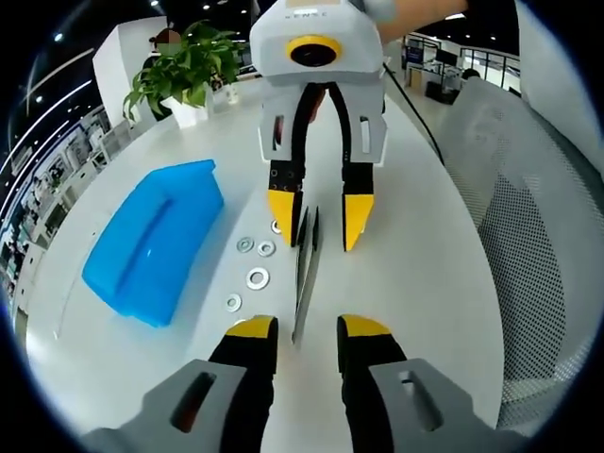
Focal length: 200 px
The spot at (407, 249) sits deeper in the scene than the spot at (335, 69), by 6.4 centimetres.
The spot at (243, 167) sits deeper in the scene than the spot at (367, 132), by 14.3 centimetres.
The spot at (387, 266) sits deeper in the scene than the spot at (283, 349), by 3.2 centimetres.
Looking through the camera, the spot at (199, 142) is about 36.5 centimetres away.
A straight line from the spot at (407, 249) to the spot at (283, 349) would be 12.2 centimetres long.
